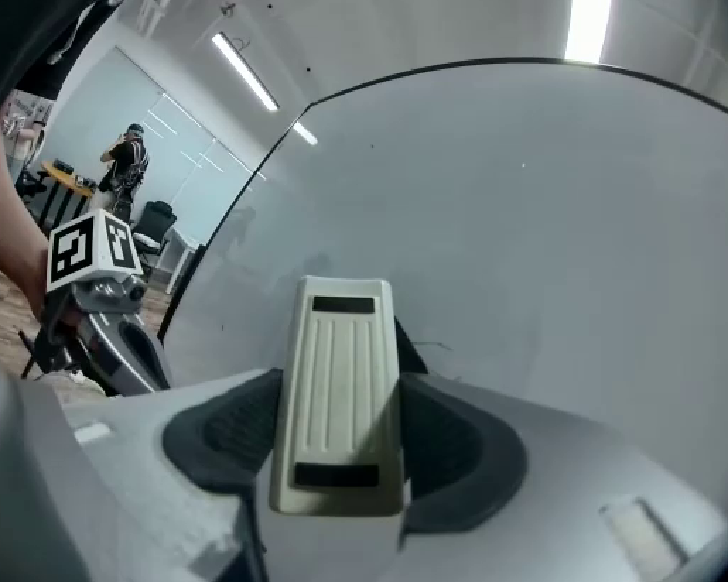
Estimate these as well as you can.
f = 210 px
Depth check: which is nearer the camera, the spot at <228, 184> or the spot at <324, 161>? The spot at <324, 161>
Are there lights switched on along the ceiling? Yes, they are on.
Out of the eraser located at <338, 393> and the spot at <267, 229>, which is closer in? The eraser located at <338, 393>
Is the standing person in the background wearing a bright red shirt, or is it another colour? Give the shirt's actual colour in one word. Black
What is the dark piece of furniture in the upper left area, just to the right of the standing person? An office chair
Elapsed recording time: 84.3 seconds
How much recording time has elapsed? 84.3 seconds
